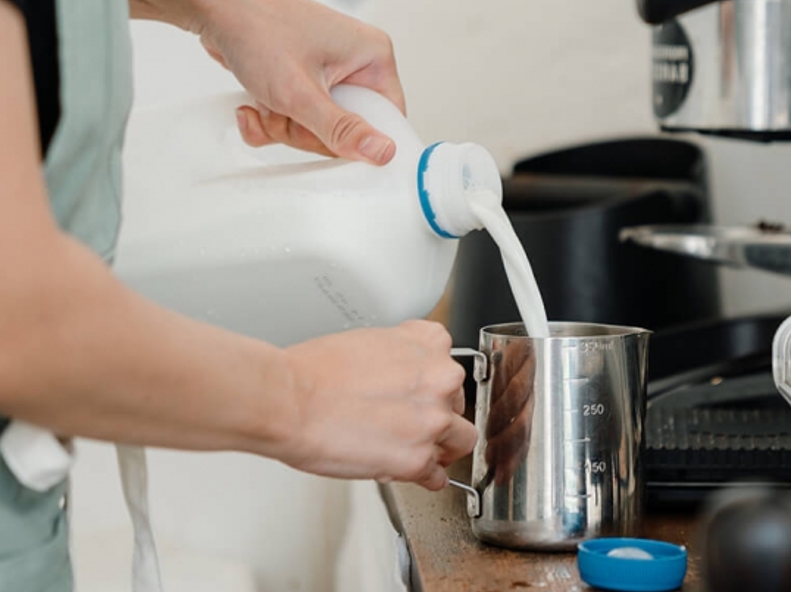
> What's the 3D distance the stainless steel milk pitcher at pixel (557, 434) to the spot at pixel (630, 585) in centimeters?
Approx. 9.4 cm
> What is the distance between the camera and the stainless steel milk pitcher at pixel (557, 434) in centimeters?
Approx. 105.4 cm
> Which has the larger distance to the camera, the spot at pixel (302, 322) or the spot at pixel (752, 30)?
The spot at pixel (752, 30)
> Say which is more distant from the camera: the spot at pixel (722, 80) or the spot at pixel (630, 585).
The spot at pixel (722, 80)
